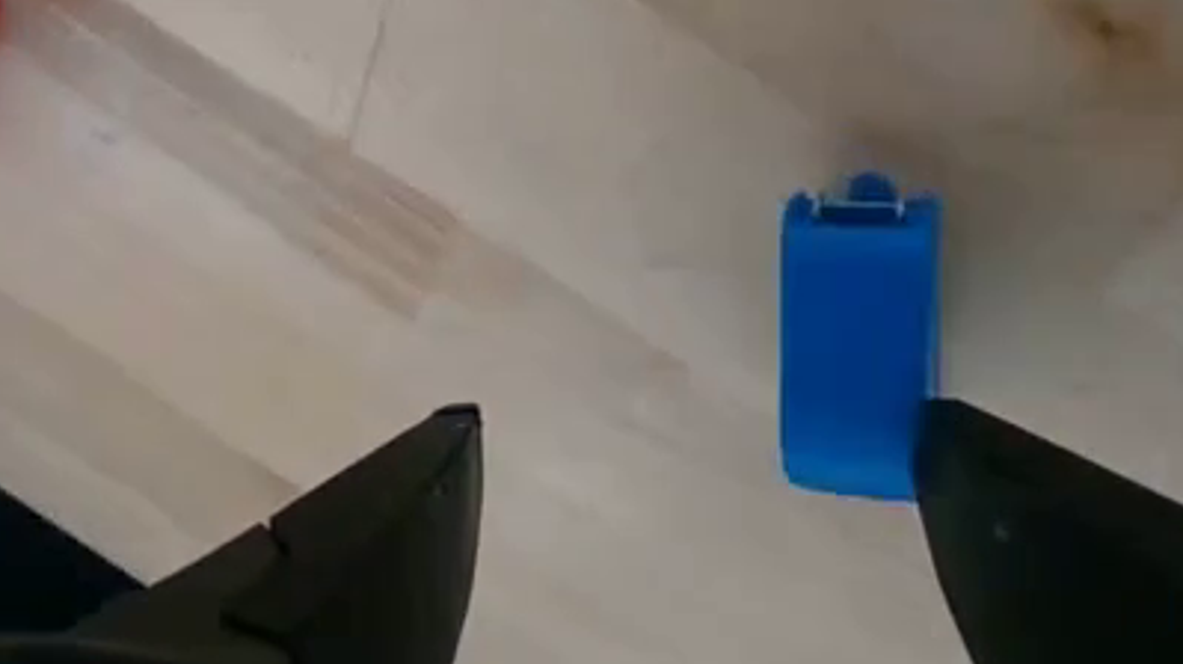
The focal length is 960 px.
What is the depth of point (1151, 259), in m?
0.112
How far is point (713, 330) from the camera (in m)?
0.143
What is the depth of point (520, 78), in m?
0.132
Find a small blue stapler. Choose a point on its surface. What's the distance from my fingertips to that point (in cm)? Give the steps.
Where the fingertips would meet: pixel (692, 439), depth ≈ 10.9 cm
Small blue stapler: pixel (858, 339), depth ≈ 11.1 cm
Ahead = object depth - fingertip depth = 11.1 - 10.9 = 0.2 cm
Right of the fingertips ≈ 1.9 cm
Down from the fingertips ≈ -1.1 cm
Total distance = √(ahead² + right² + down²) = √(0.2² + 1.9² + (-1.1)²) = 2.2 cm
